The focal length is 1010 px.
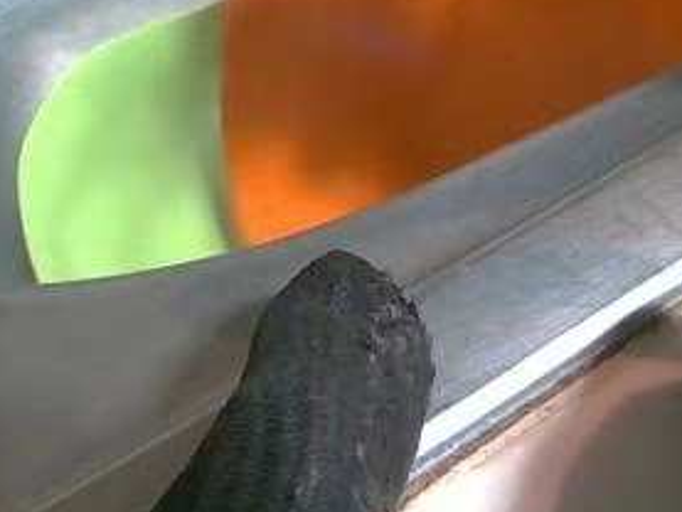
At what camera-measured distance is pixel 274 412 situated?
0.073m

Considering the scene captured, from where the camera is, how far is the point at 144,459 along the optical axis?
0.101 meters

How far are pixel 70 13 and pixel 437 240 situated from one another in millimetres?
326

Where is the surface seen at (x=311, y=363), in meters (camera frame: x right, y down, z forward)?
(-0.002, 0.009, 0.080)

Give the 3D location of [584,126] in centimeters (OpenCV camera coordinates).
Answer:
(3.4, -1.8, 13.8)

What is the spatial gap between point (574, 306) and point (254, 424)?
51 millimetres

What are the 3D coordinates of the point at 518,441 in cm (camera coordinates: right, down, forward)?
(1.9, 2.0, 10.6)

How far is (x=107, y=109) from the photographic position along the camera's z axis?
1.206 ft

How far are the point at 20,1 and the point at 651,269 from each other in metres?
0.353

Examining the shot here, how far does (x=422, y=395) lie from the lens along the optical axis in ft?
0.311

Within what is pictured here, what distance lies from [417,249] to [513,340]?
0.83 inches

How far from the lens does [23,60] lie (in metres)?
0.402

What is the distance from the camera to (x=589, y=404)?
4.23 inches

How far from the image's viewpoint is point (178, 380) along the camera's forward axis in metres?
0.110

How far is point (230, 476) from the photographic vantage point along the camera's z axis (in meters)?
0.068

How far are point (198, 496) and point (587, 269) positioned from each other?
6.2 centimetres

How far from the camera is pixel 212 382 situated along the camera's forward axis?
0.359 ft
